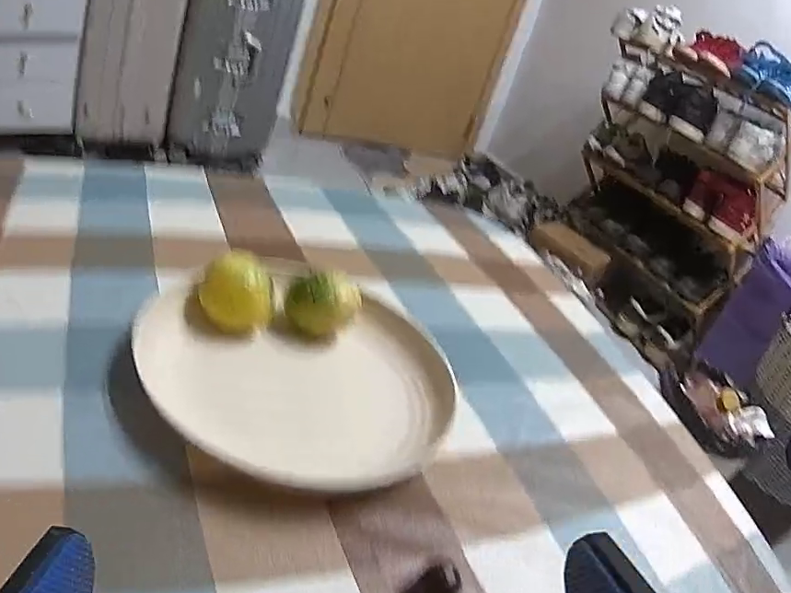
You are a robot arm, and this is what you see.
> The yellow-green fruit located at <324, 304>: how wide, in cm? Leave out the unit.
5
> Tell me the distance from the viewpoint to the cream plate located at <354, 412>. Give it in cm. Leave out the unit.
35
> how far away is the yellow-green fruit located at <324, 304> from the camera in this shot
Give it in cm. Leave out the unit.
37
